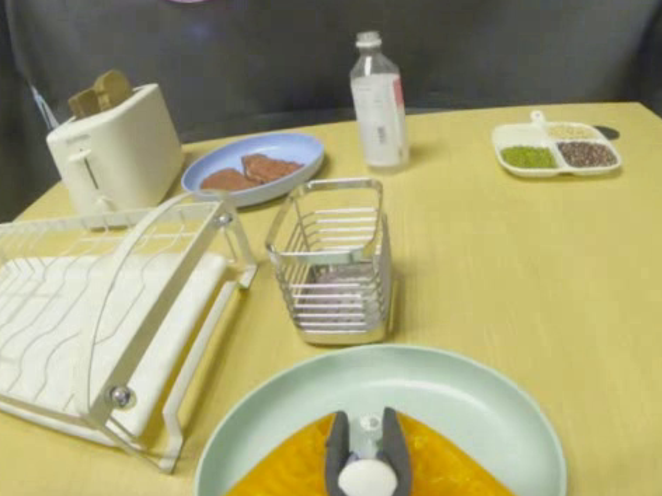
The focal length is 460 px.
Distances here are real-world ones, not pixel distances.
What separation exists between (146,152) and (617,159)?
0.630m

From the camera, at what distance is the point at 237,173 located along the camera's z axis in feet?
2.118

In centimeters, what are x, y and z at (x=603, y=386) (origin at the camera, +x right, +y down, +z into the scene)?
(18.4, 11.0, 26.1)

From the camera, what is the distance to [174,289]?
30.8 cm

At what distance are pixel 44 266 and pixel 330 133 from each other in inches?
19.76

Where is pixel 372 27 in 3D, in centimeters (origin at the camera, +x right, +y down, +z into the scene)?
(6.8, -46.3, 74.7)

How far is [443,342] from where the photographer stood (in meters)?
0.332

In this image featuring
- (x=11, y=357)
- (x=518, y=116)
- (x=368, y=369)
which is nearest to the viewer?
(x=368, y=369)

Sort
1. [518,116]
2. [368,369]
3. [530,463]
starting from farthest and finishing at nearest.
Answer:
1. [518,116]
2. [368,369]
3. [530,463]

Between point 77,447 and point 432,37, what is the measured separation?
0.857m

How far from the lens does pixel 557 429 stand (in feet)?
0.802

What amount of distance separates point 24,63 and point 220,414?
111.1 cm

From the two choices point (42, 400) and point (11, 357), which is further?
point (11, 357)

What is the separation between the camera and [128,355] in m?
0.247

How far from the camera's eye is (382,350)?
0.299 m

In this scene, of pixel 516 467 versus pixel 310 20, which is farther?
pixel 310 20

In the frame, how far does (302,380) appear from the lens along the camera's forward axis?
0.294 meters

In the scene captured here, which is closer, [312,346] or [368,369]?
[368,369]

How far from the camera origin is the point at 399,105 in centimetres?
53.4

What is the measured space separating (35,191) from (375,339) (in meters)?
1.046

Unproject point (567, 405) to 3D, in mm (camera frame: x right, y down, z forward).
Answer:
(153, 121, 257)

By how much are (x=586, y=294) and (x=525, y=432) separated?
0.536 feet

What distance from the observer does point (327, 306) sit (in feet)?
1.075
